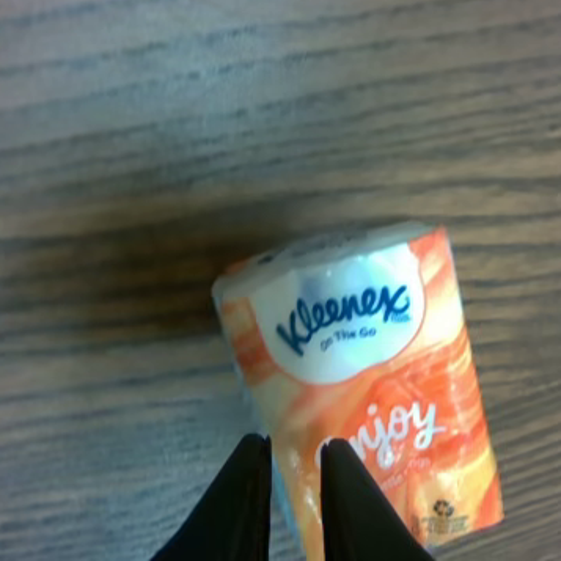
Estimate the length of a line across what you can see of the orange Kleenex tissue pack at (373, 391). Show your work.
Physical span ≈ 4.9 cm
Opposite edges: (257, 417), (474, 370)
Span in pixels = √((474 - 257)² + (417 - 370)²) = 222 px
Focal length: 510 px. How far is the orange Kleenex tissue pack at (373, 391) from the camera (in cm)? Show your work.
Distance from the camera = focal length · physical span / span in pixels = 510 · 4.9 / 222 = 11.3 cm
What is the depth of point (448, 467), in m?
0.12
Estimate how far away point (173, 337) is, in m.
0.12
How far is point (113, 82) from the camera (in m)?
0.11
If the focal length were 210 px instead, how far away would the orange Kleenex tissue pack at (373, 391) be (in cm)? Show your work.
Distance from the camera = focal length · physical span / span in pixels = 210 · 4.9 / 222 = 4.6 cm
